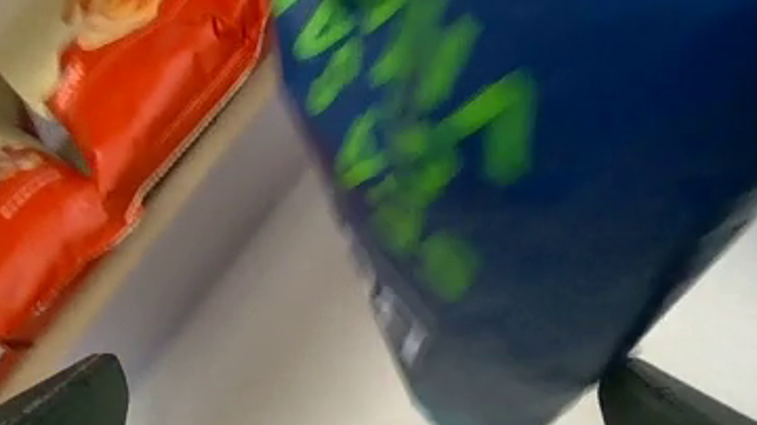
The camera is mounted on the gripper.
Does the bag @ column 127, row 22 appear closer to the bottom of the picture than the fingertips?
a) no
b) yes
a

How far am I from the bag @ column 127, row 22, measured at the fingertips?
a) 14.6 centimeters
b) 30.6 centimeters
b

